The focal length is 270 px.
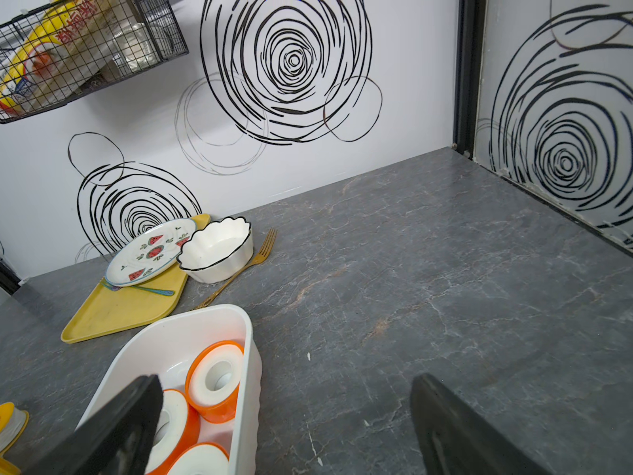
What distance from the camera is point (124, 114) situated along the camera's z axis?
515 millimetres

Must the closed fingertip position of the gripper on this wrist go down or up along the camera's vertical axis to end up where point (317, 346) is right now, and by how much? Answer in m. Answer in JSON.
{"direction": "down", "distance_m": 0.064}

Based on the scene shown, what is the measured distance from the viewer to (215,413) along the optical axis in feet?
0.81

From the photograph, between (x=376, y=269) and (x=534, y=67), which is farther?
(x=534, y=67)

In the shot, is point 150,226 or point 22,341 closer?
point 22,341

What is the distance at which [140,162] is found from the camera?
0.57 m

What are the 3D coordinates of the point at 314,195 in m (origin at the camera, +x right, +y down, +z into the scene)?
(-0.007, -0.085, 0.579)

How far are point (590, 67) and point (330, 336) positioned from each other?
432mm

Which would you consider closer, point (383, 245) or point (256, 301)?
point (256, 301)

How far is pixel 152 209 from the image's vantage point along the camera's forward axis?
0.62 metres

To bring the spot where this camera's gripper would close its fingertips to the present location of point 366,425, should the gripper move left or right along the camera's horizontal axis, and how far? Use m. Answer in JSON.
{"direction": "right", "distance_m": 0.053}

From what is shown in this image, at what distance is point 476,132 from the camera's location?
59.2 centimetres

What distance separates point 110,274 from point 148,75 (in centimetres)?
38.5

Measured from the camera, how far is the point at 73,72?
33.5 centimetres

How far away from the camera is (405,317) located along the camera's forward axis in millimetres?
309

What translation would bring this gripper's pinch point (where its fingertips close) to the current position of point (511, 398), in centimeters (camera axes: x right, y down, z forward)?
(16.5, 7.0, 13.8)

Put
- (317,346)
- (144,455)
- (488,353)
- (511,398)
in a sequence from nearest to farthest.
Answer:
1. (144,455)
2. (511,398)
3. (488,353)
4. (317,346)

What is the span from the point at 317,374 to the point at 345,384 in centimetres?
3.0

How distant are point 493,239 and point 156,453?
16.95 inches

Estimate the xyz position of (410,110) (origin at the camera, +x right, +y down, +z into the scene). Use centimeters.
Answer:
(19.1, -24.7, 58.2)

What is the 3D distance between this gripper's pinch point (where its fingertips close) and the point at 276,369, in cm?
21.7

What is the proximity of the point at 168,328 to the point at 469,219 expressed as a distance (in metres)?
0.42

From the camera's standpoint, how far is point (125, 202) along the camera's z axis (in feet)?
1.98

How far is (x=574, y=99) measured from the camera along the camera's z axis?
0.39 metres

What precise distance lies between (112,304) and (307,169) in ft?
1.54

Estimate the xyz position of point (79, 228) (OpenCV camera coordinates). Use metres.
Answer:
(-0.613, -0.021, 0.617)

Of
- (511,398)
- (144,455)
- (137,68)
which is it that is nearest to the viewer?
(144,455)
